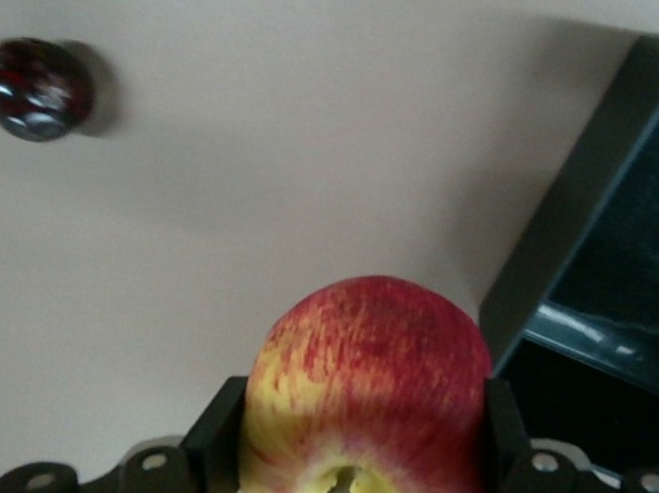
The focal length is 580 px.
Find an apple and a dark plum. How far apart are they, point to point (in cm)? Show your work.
Apple: pixel (368, 395), depth: about 12.5 cm
Dark plum: pixel (35, 88), depth: about 33.0 cm
Difference in the image plane: about 23.0 cm
Depth difference = 33.0 - 12.5 = 20.5 cm
Straight-line distance = sqrt(difference in the image plane^2 + depth difference^2) = sqrt(23.0^2 + 20.5^2) = 30.8 cm
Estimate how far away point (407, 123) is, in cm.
37.3
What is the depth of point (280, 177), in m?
0.392
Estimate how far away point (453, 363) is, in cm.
13.6
